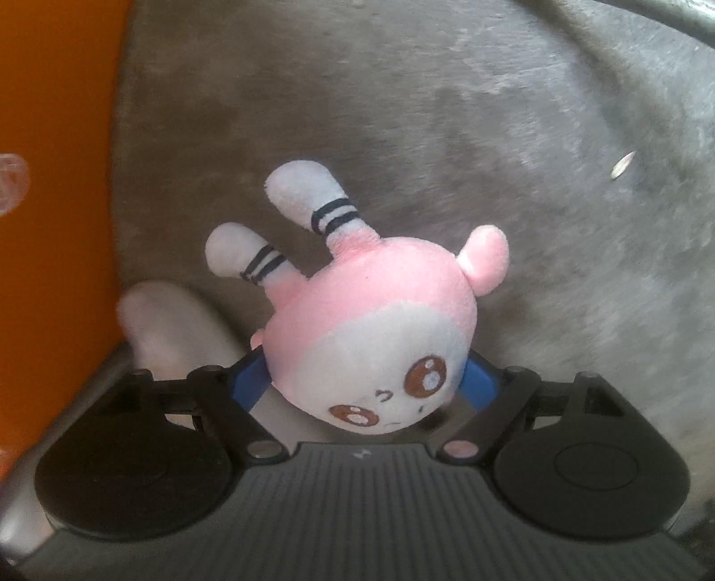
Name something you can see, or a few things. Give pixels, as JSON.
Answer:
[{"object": "pink plush toy", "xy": [371, 339]}, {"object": "white shoe", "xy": [170, 331]}]

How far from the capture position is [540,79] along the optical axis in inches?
5.43

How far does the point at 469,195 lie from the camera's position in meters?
0.174

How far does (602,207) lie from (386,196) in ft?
0.438

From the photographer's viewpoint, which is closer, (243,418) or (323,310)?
(243,418)

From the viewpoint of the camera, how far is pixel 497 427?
0.064 m

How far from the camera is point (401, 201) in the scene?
182 mm

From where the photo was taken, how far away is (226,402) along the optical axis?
7.4 cm

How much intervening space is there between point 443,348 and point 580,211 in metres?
0.135

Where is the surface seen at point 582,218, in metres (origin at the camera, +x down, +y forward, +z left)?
(-0.036, 0.166, -0.131)

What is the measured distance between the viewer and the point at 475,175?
169 millimetres

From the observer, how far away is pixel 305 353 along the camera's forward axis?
0.338 ft

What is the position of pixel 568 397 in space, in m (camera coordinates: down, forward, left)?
(0.034, 0.077, -0.058)

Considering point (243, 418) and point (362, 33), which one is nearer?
point (243, 418)

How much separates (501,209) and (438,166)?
0.142 feet

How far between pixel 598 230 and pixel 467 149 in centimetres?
9.7

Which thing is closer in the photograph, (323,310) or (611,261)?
(323,310)

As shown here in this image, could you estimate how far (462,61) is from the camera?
144mm
